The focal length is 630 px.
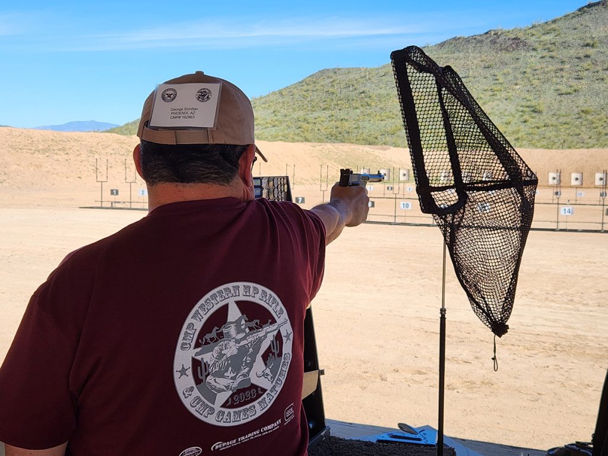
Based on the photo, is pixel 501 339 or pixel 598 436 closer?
pixel 598 436

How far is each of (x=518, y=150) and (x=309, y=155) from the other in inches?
571

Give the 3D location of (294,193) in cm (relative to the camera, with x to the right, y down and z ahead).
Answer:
(-42, -147, 2686)

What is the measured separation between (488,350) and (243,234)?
4.56 metres

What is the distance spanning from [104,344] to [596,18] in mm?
86874

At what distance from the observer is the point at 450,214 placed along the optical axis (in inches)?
82.0

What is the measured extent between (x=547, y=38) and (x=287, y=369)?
80574 millimetres

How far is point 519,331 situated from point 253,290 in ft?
17.2

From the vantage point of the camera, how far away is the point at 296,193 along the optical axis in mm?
26328

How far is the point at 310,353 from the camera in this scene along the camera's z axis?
2.59 metres

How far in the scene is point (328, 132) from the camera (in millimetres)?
55812

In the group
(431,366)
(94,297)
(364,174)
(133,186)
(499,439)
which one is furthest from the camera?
(133,186)

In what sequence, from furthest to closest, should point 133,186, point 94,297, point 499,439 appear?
point 133,186 > point 499,439 > point 94,297

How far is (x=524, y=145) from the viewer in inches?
1855

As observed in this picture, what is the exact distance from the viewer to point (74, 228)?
13578mm

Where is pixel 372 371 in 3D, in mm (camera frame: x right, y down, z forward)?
(524, 1096, 4840)

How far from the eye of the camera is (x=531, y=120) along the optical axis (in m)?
51.6

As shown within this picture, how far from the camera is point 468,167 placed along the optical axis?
208 centimetres

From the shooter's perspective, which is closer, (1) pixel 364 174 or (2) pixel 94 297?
(2) pixel 94 297

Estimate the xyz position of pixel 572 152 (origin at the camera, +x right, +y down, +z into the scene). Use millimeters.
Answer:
(17120, -4797, 40438)

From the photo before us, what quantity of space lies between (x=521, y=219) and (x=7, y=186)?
27978mm

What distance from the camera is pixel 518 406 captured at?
4160 mm
